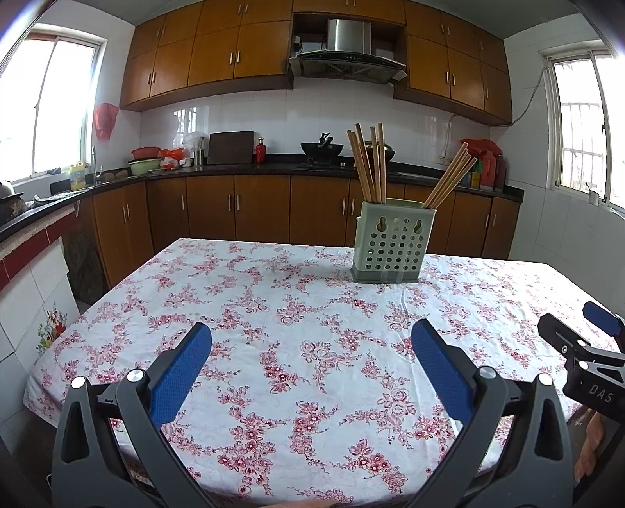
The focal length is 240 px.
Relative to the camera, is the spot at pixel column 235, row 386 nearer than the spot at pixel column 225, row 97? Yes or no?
Yes.
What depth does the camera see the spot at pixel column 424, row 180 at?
1.51 meters.
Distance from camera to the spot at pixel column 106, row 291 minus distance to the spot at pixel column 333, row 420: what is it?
0.98 meters.
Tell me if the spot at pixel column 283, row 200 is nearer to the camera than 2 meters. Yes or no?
Yes.
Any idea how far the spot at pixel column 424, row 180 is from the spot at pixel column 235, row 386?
1.70 meters.
